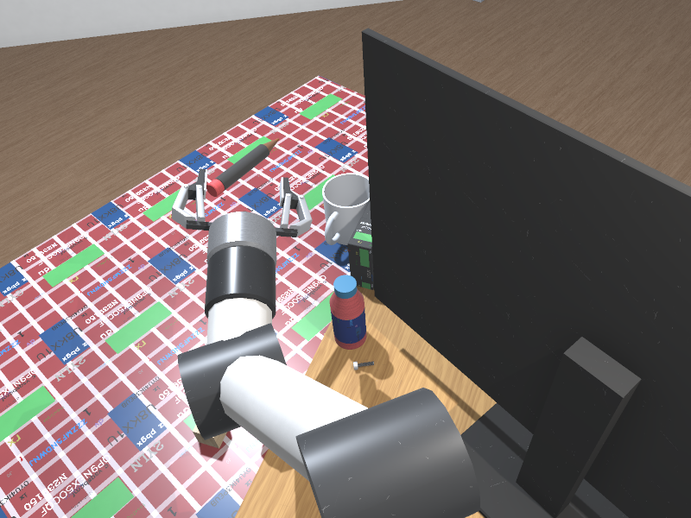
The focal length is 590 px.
(1) How far is the bottle at pixel x=348, y=313 to the marker at pixel x=240, y=168?
Solution: They're about 234 millimetres apart.
(2) What distance is the surface at x=202, y=150 from the camera at?
Solution: I'd estimate 1181 millimetres.
(3) Camera distance of the mug at pixel x=344, y=196?
Solution: Close to 1002 millimetres.
(4) I want the one farther from the camera, the surface at x=488, y=496 or the surface at x=347, y=432.
Solution: The surface at x=488, y=496.
(5) The marker at pixel x=240, y=168 is how far from the camera?
Solution: Estimated at 693 millimetres.
(6) Estimate depth: the bottle at pixel x=348, y=313.
Solution: About 774 millimetres.
(7) What is the depth value of the surface at x=592, y=505?
Solution: That's 661 millimetres.
